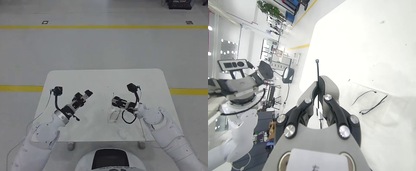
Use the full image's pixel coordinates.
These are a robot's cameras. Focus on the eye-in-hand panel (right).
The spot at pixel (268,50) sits 5.37m from the camera.
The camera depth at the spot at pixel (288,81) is 2.92m.
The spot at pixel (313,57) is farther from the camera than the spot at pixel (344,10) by 0.19m.
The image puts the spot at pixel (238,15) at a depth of 4.27m.
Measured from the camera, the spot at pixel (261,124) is 3.75m away.
